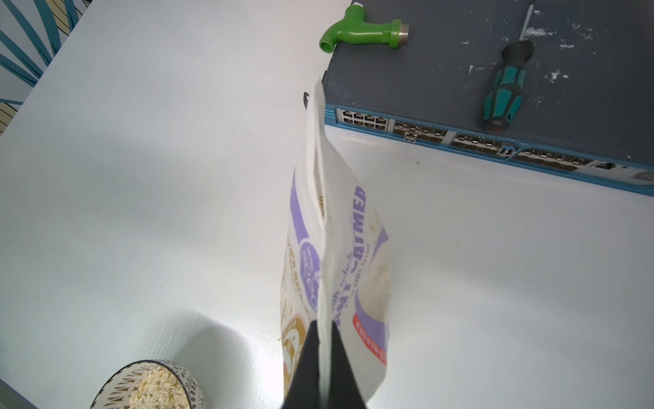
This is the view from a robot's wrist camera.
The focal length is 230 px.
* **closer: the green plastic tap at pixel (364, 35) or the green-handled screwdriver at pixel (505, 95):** green-handled screwdriver
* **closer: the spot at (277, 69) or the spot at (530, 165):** spot at (530, 165)
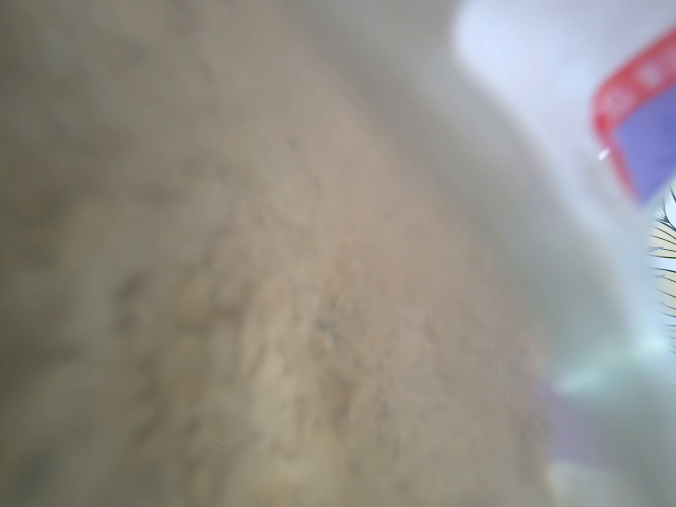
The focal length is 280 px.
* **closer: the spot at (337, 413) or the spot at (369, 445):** spot at (369, 445)
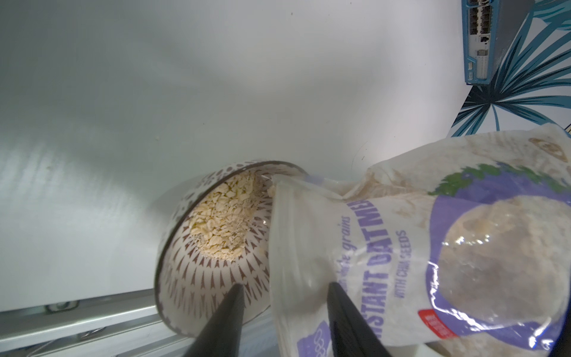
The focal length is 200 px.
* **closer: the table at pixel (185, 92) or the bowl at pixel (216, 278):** table
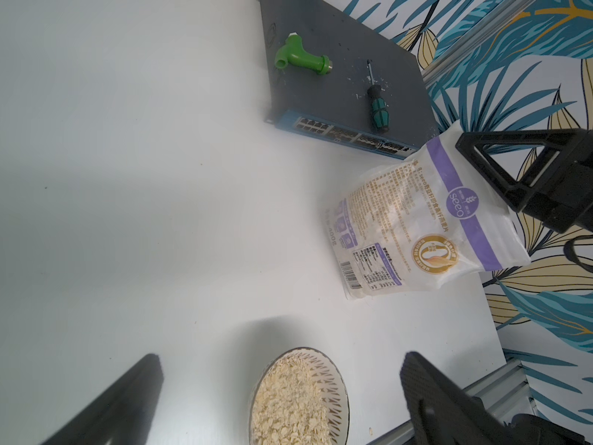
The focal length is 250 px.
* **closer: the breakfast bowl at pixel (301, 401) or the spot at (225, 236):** breakfast bowl at pixel (301, 401)
